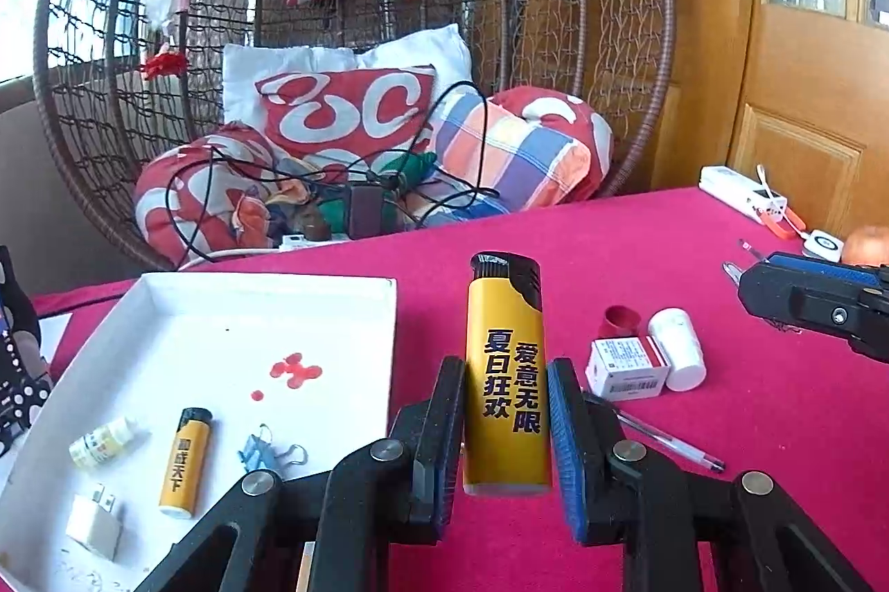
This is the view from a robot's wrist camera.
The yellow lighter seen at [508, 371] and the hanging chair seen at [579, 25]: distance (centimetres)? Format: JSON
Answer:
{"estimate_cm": 83.1}
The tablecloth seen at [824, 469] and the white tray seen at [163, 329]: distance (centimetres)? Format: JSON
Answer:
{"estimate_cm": 54.4}
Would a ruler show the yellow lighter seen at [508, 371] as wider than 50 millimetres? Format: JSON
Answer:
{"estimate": false}
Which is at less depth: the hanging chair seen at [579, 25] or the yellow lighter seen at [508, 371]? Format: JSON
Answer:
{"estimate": "yellow lighter"}
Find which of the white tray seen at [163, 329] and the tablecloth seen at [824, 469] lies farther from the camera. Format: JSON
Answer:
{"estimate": "white tray"}
